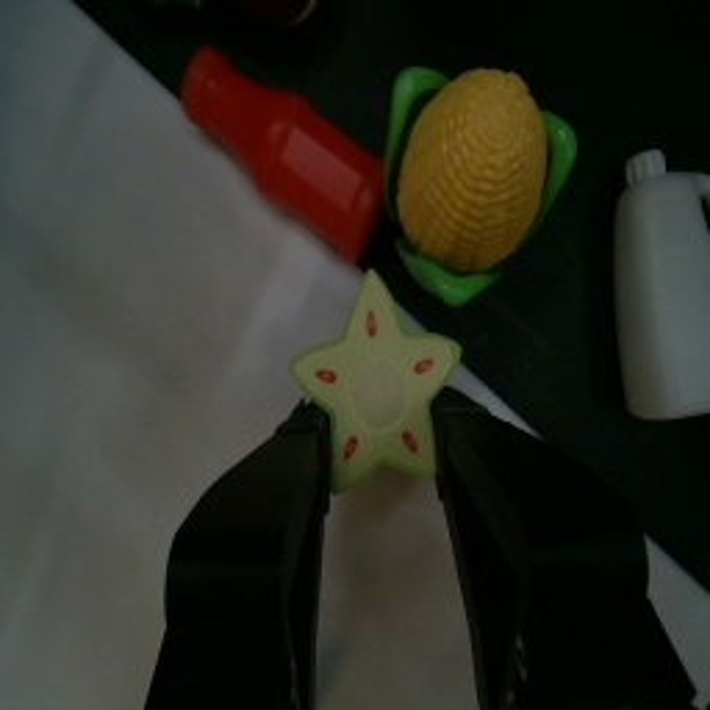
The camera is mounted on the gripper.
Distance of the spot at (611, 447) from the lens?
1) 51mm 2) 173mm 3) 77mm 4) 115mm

2) 173mm

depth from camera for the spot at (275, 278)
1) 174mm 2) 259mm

1) 174mm

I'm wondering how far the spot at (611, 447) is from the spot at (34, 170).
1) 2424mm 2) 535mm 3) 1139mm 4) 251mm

4) 251mm

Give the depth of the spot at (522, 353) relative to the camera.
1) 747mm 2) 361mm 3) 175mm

3) 175mm

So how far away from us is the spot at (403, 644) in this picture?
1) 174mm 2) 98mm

1) 174mm

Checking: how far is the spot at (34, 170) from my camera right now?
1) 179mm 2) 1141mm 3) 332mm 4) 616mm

1) 179mm

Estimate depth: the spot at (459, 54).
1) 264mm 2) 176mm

2) 176mm

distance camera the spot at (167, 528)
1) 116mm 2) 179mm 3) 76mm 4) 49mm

2) 179mm

